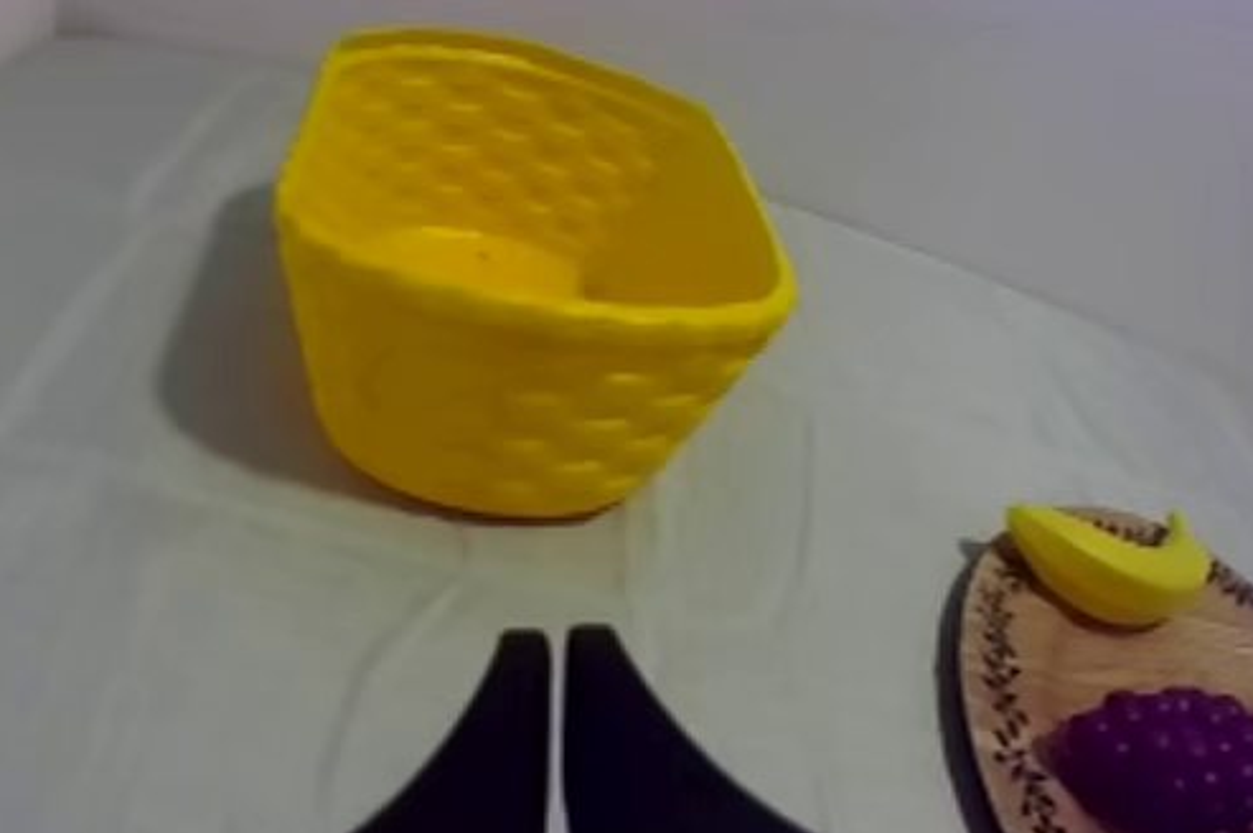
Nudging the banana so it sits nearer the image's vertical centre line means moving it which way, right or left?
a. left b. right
a.
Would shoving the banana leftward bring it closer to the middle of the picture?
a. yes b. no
a.
